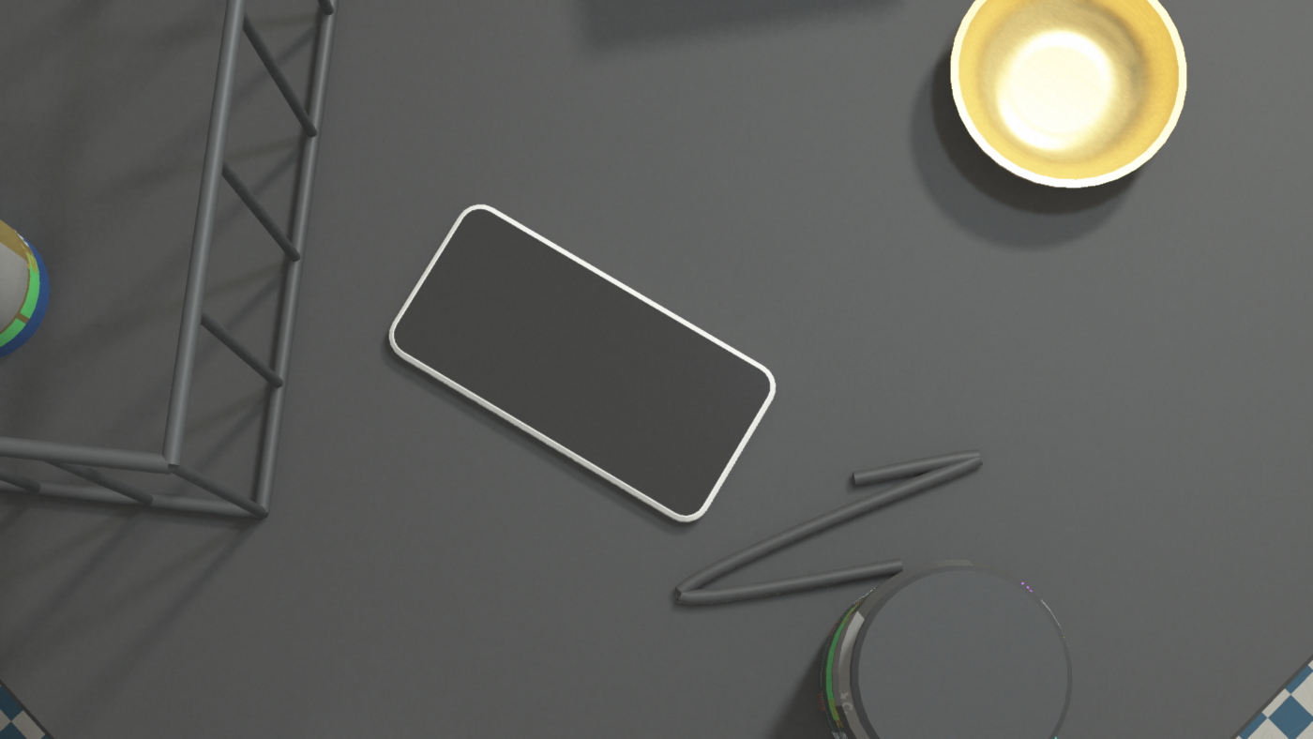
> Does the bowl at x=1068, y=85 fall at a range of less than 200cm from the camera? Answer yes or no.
yes
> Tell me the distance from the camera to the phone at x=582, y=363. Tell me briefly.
Its depth is about 90.0cm.
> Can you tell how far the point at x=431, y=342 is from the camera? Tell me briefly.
The depth is 90.1cm.
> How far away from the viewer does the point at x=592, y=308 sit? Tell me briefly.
It's roughly 90.3cm from the lens.
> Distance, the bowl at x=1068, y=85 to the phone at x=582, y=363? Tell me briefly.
approx 23.0cm
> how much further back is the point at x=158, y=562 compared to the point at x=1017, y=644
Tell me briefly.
Something like 14.0cm.
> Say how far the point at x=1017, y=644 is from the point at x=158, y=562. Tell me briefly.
Approximately 35.0cm.
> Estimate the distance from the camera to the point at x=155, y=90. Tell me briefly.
It's about 92.7cm away.
